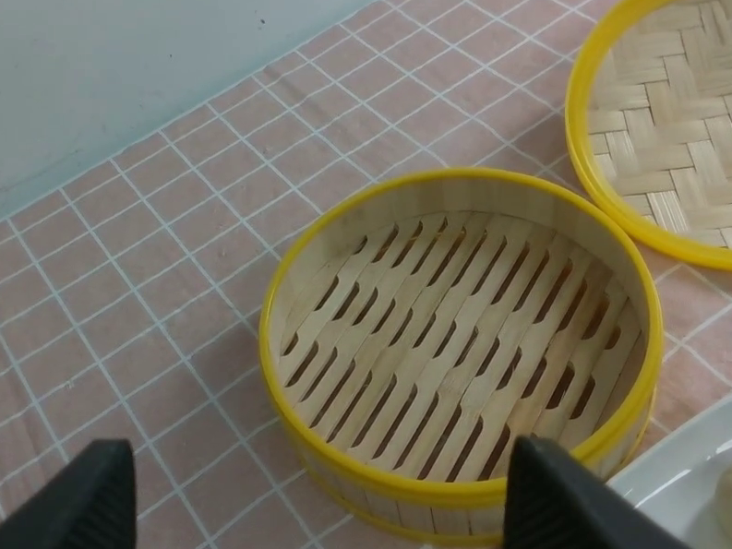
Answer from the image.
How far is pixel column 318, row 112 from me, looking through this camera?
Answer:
27 in
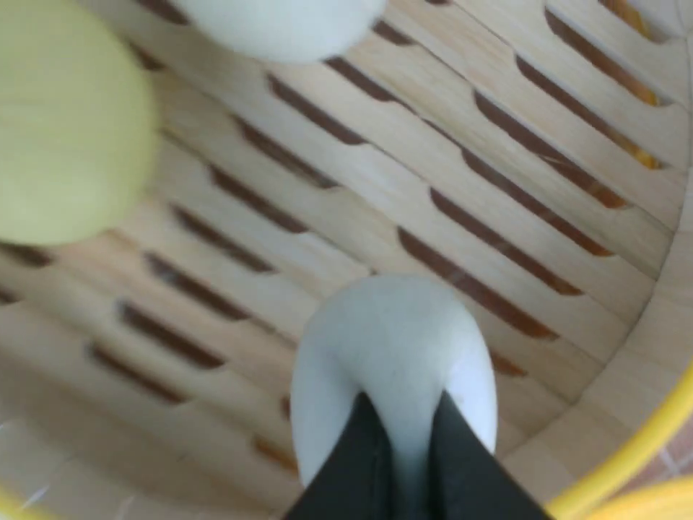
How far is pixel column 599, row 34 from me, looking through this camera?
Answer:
7 in
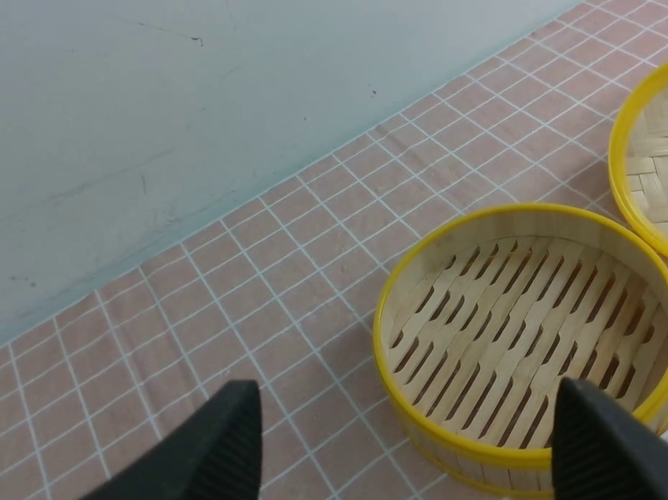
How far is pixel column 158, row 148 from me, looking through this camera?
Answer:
26 in
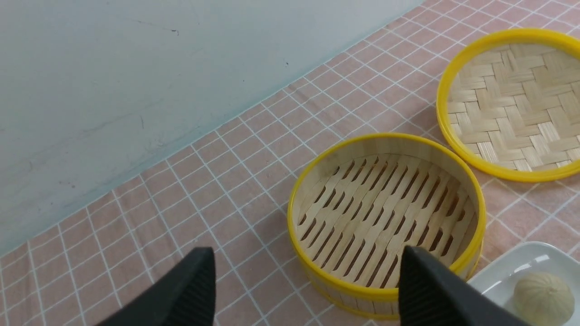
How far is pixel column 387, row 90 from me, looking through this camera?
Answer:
27 in
